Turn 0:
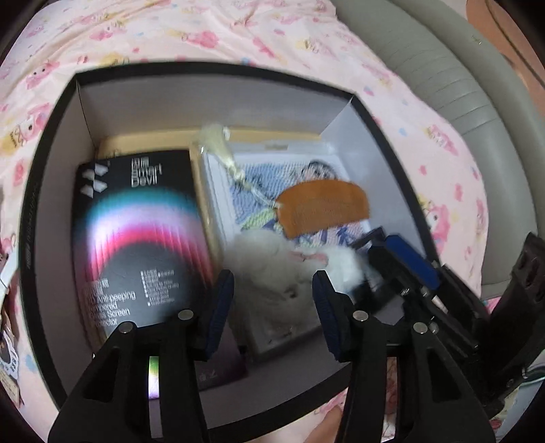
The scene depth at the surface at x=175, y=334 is 65 mm.
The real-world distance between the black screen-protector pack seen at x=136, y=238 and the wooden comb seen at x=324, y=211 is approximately 161 mm.
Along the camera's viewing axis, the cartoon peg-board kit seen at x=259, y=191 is 173 mm out.
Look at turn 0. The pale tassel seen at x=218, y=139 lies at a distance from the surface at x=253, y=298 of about 145 mm.
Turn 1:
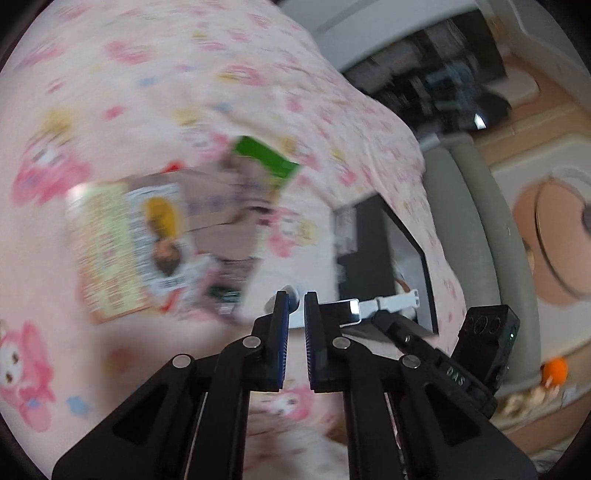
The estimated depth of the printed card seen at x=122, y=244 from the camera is 148 mm.
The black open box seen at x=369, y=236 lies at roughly 351 mm from the camera.
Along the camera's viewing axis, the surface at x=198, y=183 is 225 mm out.
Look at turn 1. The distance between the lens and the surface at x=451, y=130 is 1616 mm.
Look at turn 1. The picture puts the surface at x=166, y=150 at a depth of 203 mm.
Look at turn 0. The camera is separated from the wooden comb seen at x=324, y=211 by 194 mm.
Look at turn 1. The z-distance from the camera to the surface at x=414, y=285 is 528 mm.
